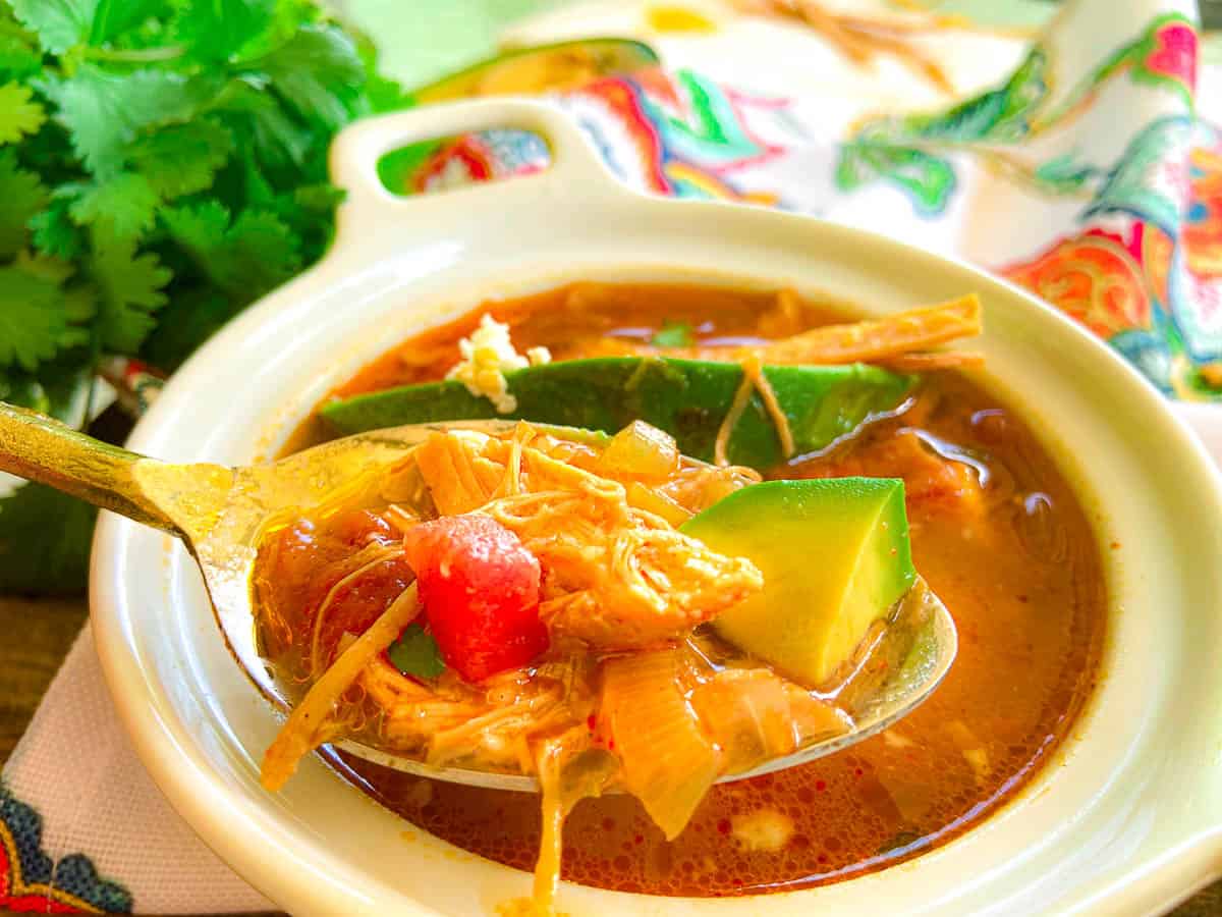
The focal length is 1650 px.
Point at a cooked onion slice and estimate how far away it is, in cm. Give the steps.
Location: (656, 736)
Edges: (634, 653), (683, 826)
Apparent size = sqrt((683 - 634)^2 + (826 - 653)^2) = 180 px
True size: about 1.8 cm
Distance from the camera = focal length * true size / apparent size = 1650 * 1.8 / 180 = 16.5 cm
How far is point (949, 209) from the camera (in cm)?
29.2
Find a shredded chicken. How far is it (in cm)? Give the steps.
Location: (588, 542)
Edges: (427, 441), (715, 615)
Apparent size = sqrt((715 - 427)^2 + (615 - 441)^2) = 336 px
True size: about 3.6 cm
Distance from the camera = focal length * true size / apparent size = 1650 * 3.6 / 336 = 17.7 cm
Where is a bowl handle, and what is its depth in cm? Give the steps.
Location: (465, 198)
Edges: (334, 176), (595, 152)
Apparent size = sqrt((595 - 334)^2 + (176 - 152)^2) = 262 px
True size: about 4.0 cm
Distance from the camera = focal length * true size / apparent size = 1650 * 4.0 / 262 = 25.2 cm
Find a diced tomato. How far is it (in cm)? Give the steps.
Location: (478, 593)
Edges: (442, 518), (511, 667)
Apparent size = sqrt((511 - 442)^2 + (667 - 518)^2) = 164 px
True size: about 1.7 cm
Distance from the camera = focal length * true size / apparent size = 1650 * 1.7 / 164 = 17.1 cm
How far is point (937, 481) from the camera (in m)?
0.22
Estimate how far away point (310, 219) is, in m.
0.26
